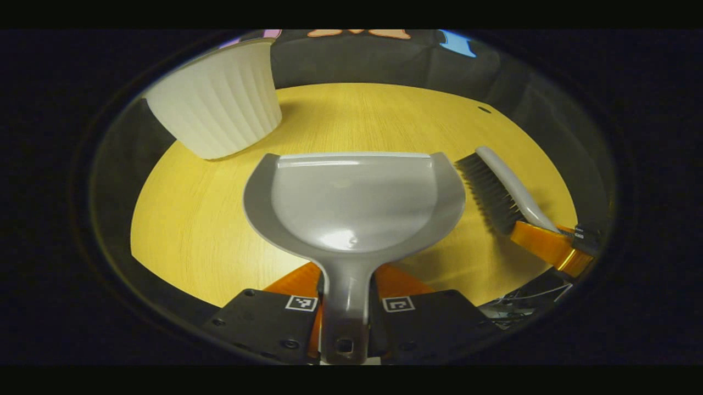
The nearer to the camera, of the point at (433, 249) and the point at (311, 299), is the point at (311, 299).
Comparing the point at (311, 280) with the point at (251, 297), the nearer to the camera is the point at (251, 297).
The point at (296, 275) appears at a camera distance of 10.2 centimeters.
